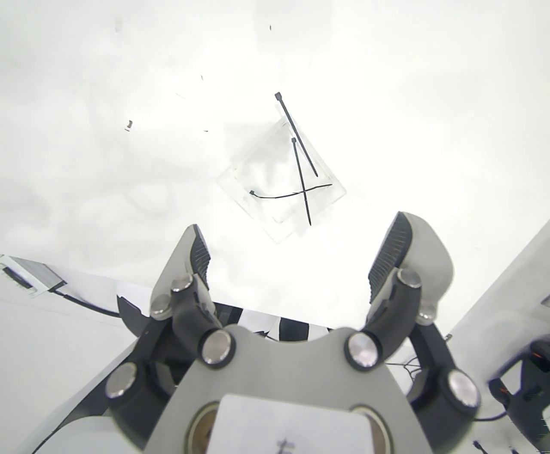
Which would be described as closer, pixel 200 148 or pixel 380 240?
pixel 200 148

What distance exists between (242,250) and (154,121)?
0.572 ft

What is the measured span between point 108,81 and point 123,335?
5.425 feet

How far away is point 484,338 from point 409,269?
206.0 centimetres

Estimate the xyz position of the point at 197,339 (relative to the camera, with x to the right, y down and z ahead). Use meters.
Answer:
(-0.031, 0.042, 0.063)

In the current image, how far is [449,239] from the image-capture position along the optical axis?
26.2cm

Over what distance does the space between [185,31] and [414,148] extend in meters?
0.255

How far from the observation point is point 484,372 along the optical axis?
1521 mm

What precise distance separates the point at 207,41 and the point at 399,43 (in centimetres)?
17.9

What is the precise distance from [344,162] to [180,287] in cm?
19.7

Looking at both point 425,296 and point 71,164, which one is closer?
point 425,296

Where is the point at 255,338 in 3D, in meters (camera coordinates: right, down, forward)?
(-0.012, 0.041, 0.062)

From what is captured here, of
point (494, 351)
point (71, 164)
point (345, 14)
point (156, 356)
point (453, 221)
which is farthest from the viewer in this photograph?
point (494, 351)

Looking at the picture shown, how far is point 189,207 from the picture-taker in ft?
0.768

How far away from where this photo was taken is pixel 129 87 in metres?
0.187

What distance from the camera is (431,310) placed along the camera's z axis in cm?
7.2

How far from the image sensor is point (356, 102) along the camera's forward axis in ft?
0.648

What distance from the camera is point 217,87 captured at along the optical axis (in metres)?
0.189

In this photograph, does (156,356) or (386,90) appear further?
(386,90)

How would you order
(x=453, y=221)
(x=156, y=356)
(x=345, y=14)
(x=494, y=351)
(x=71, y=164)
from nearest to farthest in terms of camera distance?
(x=156, y=356) → (x=345, y=14) → (x=71, y=164) → (x=453, y=221) → (x=494, y=351)

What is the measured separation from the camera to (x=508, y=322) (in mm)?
1321

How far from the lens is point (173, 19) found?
6.67 inches

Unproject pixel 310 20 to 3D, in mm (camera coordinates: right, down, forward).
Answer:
(17, -173, 172)
